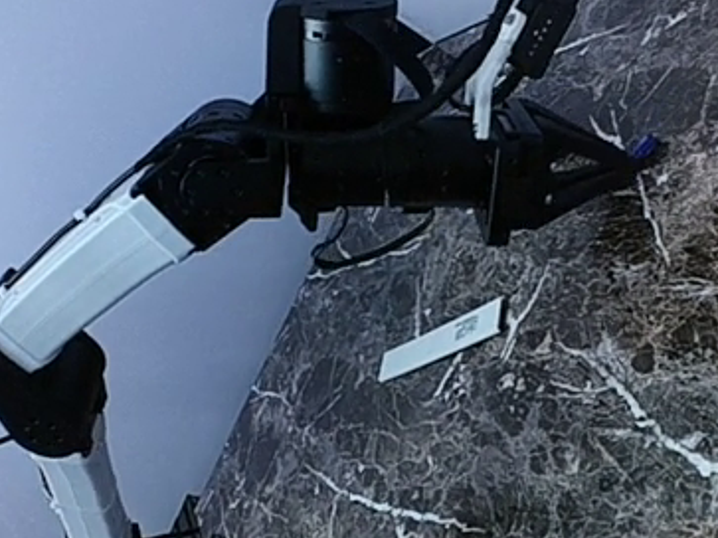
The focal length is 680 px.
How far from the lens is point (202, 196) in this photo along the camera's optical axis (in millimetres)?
370

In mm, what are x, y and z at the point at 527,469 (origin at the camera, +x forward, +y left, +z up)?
(371, -96, -116)

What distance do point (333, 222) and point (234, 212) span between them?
1.693ft

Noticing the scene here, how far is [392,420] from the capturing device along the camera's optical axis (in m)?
0.528

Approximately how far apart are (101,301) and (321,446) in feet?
0.900

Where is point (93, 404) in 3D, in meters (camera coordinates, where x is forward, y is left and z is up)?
(0.497, 0.207, -0.106)

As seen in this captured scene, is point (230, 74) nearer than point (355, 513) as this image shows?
No

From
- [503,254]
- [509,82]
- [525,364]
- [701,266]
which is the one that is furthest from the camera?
[503,254]

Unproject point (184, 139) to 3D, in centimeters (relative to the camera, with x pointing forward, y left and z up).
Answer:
(36.1, 9.6, 7.1)

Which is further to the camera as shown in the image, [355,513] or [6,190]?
[6,190]

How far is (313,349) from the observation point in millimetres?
743

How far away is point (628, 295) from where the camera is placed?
0.363 m

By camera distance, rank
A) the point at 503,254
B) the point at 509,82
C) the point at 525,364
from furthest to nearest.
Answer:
the point at 503,254
the point at 525,364
the point at 509,82

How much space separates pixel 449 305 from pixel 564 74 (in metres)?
0.217

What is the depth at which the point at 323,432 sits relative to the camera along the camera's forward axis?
2.052ft

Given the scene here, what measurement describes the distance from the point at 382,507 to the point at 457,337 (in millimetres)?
138

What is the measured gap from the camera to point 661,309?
0.336 m

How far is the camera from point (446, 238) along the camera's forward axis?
590 millimetres

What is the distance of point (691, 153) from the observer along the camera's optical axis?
365 mm

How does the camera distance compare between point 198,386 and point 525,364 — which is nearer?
point 525,364

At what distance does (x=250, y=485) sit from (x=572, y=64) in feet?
1.789

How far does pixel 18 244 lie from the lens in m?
0.794

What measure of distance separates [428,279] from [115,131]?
0.487 meters
